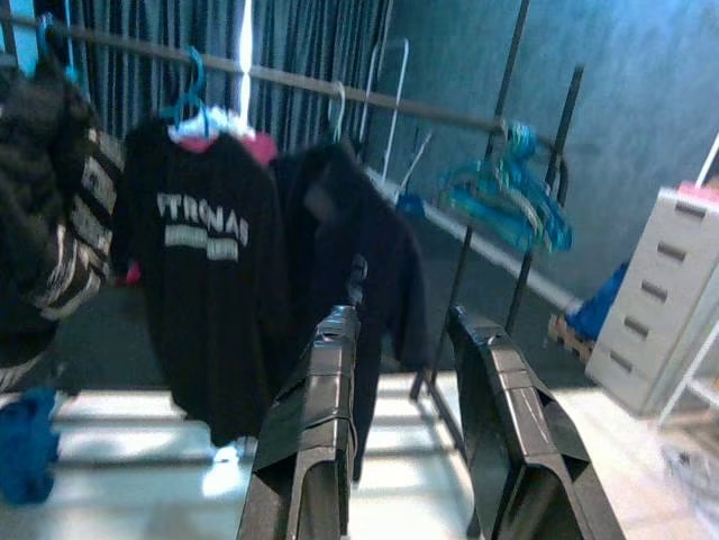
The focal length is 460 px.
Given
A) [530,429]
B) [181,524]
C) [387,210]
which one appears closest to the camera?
[530,429]

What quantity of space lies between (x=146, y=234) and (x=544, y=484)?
2.533ft

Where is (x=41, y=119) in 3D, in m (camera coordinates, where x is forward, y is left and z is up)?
(0.570, 0.399, 0.181)

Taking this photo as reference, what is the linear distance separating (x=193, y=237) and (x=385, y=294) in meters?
0.32

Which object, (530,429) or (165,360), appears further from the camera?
(165,360)

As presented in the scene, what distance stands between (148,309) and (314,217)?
34.1cm

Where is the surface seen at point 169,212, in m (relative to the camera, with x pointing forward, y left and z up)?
(0.717, 0.299, 0.083)

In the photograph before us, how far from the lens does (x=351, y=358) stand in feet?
0.29

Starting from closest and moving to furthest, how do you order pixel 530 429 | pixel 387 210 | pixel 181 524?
pixel 530 429 → pixel 387 210 → pixel 181 524

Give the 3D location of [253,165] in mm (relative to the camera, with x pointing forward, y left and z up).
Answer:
(647, 150, 140)

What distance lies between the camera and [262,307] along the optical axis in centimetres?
72.2

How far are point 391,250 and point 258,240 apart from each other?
196mm

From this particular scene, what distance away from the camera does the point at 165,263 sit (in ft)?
2.43

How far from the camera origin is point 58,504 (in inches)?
34.76

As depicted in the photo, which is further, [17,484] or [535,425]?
[17,484]

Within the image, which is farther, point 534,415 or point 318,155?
point 318,155

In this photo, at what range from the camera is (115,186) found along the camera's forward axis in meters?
0.70

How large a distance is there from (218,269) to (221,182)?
135 millimetres

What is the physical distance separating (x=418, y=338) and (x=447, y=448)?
0.69 m

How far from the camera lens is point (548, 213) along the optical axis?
0.74 metres

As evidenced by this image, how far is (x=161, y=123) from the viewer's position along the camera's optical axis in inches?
27.19

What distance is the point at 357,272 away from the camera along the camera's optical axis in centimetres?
68.6

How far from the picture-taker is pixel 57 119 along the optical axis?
23.30 inches
